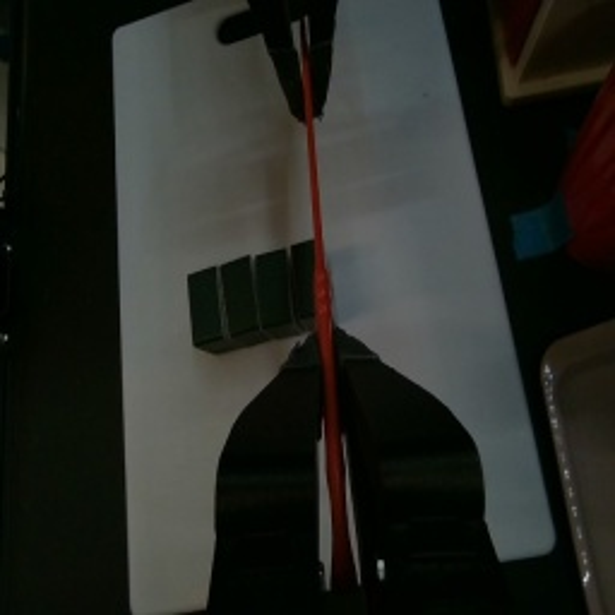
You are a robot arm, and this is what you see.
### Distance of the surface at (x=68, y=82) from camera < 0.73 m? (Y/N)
Y.

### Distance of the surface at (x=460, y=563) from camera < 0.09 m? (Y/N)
Y.

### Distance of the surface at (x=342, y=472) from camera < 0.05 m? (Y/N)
N.

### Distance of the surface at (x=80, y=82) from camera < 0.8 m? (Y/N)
Y.

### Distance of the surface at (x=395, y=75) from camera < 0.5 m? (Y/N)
Y.

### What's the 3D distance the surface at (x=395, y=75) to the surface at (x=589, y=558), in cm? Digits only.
27.8

